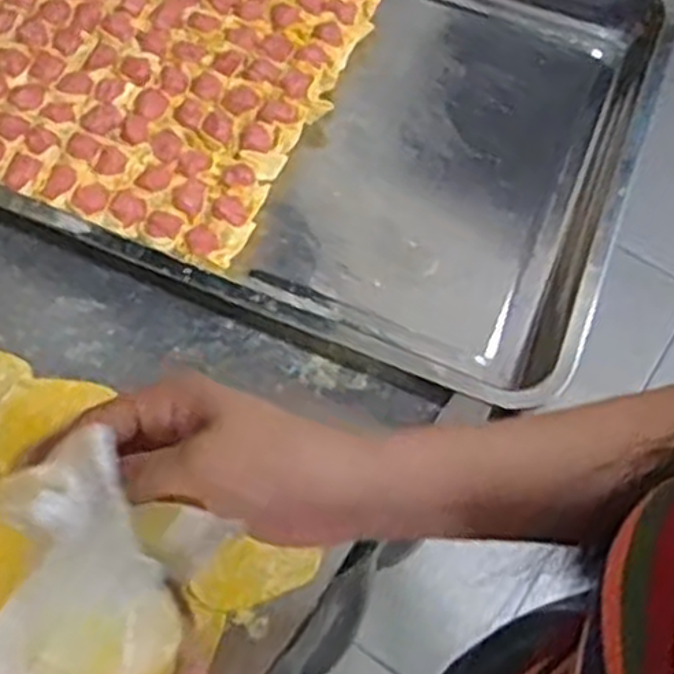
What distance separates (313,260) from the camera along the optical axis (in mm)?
664

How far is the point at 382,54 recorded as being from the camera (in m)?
0.746

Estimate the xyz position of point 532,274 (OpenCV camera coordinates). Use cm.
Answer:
(13.6, -4.4, 67.6)

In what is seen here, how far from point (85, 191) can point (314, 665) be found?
79.6 centimetres

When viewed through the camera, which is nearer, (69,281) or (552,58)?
(69,281)

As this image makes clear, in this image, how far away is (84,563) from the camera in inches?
13.83

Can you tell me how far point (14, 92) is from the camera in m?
0.667

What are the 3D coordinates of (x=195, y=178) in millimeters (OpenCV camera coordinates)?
(-97, -108, 646)

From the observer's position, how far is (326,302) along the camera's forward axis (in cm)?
65.5

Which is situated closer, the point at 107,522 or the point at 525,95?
the point at 107,522

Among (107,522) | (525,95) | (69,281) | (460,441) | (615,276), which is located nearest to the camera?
(107,522)

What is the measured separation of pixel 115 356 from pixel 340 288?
0.519 ft

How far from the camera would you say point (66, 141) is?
0.650m

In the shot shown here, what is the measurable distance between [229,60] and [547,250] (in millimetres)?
269

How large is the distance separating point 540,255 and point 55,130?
13.81 inches

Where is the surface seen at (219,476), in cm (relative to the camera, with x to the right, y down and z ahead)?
(-4.5, 5.3, 37.1)

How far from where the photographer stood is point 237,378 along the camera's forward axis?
62.4 centimetres

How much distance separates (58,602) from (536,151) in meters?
0.504

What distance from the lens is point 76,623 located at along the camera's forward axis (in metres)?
0.358

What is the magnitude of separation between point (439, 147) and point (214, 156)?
0.171 m

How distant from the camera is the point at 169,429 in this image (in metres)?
0.392

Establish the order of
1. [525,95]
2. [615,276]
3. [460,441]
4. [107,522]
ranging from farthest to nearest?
[615,276], [525,95], [460,441], [107,522]
